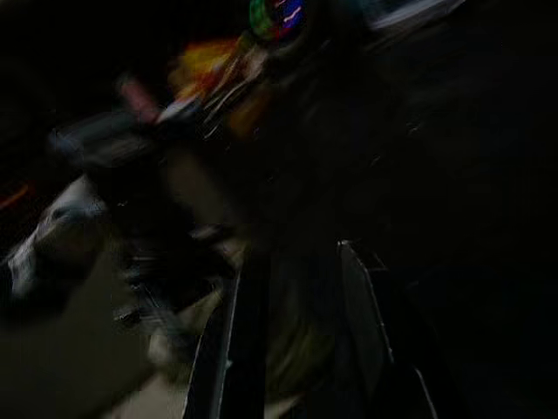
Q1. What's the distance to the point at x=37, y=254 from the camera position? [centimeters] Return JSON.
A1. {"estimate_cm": 28.6}

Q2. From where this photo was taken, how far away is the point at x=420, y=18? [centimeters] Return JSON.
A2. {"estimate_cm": 45.8}

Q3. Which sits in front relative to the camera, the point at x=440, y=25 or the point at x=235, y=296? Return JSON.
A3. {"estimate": "point at x=235, y=296"}

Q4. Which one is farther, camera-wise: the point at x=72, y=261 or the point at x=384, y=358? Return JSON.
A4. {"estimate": "point at x=72, y=261"}

